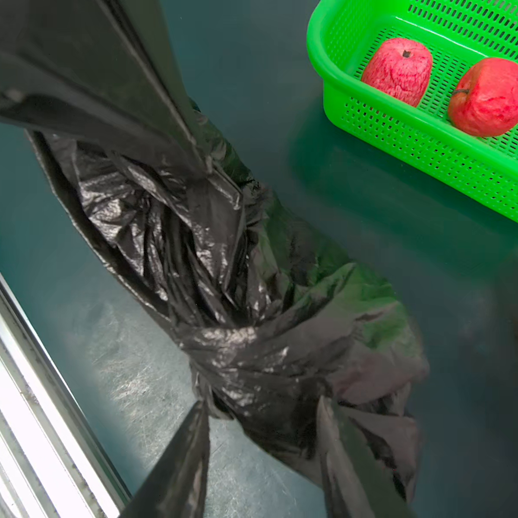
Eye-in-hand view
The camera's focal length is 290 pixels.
> Shifting the gripper to the camera's right: is that moving closer to the apple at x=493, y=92?
yes
> If the camera pans right, will the apple drift toward the middle of the frame?
yes
